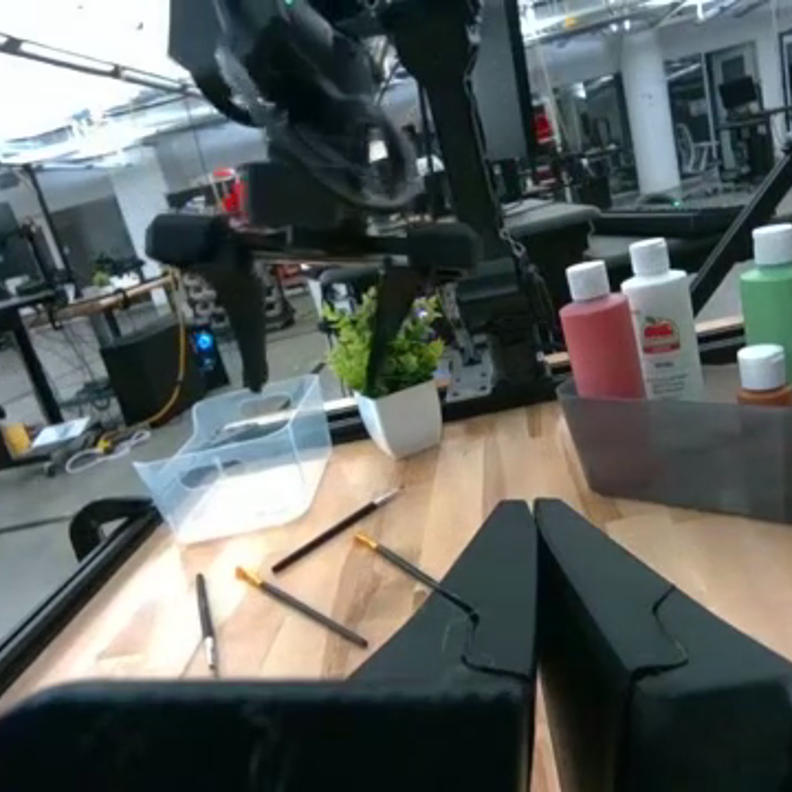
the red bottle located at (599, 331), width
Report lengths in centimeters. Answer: 4.7 centimeters wide.
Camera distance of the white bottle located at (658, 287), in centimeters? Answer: Approximately 52.7 centimeters.
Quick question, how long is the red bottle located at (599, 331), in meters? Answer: around 0.096 meters
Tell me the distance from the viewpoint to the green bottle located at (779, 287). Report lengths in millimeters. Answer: Roughly 459 millimeters from the viewpoint.
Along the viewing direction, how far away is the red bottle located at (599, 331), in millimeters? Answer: Estimated at 502 millimeters.
